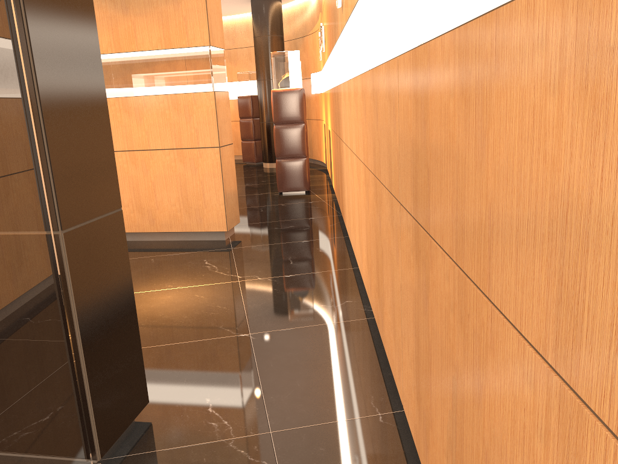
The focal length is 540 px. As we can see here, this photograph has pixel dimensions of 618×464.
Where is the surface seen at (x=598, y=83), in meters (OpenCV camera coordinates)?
(0.32, -0.16, 0.59)

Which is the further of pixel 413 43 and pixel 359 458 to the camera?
pixel 359 458

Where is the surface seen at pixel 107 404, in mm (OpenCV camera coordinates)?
(-774, 660, 2051)

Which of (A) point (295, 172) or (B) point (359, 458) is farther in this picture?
(A) point (295, 172)

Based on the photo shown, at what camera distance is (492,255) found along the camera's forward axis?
3.18 ft

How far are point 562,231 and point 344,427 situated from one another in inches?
68.0

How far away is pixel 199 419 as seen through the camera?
2324mm

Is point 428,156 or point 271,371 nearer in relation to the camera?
point 428,156

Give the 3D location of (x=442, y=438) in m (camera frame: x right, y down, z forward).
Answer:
(0.37, 0.56, 1.46)

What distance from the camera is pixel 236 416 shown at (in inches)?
91.7

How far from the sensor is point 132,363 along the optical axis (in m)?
2.24

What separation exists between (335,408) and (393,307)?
0.52 metres

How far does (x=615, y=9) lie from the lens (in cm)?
55

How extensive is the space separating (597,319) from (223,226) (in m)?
4.83

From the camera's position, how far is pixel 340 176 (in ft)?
18.5

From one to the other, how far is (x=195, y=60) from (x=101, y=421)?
374 cm

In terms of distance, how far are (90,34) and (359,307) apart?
7.34 ft

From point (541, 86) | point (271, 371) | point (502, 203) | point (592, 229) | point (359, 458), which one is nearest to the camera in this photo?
point (592, 229)

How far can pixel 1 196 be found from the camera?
1505 mm

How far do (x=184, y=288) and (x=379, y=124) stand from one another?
2240 millimetres

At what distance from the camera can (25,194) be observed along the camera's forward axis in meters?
1.63

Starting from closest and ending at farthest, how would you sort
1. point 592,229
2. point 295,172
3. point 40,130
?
point 592,229 → point 40,130 → point 295,172

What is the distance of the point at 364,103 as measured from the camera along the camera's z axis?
9.77ft
